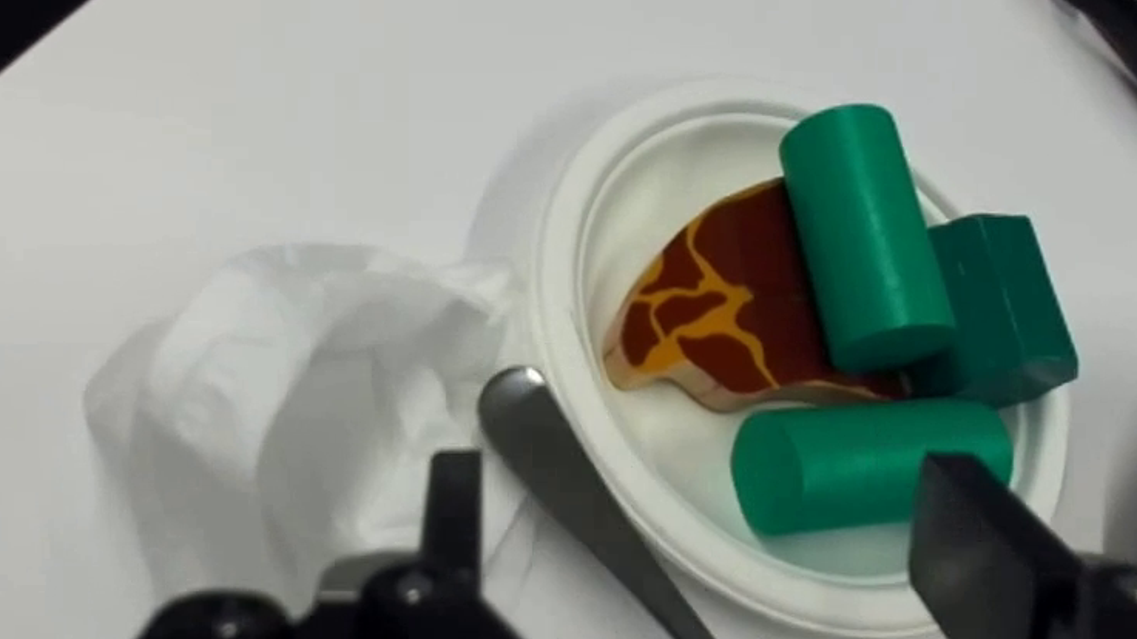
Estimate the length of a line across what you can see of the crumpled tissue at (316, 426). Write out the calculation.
Real size: about 7.8 cm
Edges: (86, 413), (475, 436)
Apparent size = sqrt((475 - 86)^2 + (436 - 413)^2) = 390 px
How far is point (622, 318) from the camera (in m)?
0.268
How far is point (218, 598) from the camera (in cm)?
11.5
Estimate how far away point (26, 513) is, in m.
0.217
